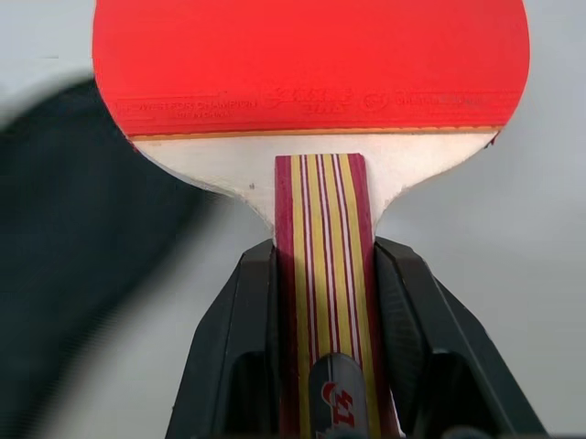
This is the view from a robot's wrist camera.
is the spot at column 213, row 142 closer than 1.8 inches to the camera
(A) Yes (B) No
(B)
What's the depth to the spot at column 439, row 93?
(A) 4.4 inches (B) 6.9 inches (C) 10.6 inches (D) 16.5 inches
(A)
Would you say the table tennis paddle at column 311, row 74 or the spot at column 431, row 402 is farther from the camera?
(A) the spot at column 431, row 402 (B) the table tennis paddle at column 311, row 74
(B)
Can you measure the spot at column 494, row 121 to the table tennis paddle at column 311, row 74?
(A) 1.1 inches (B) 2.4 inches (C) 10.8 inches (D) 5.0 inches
(B)
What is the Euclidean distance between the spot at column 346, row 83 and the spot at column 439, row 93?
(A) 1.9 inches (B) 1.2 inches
(B)
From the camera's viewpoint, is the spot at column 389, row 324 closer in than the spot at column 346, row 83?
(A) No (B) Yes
(B)
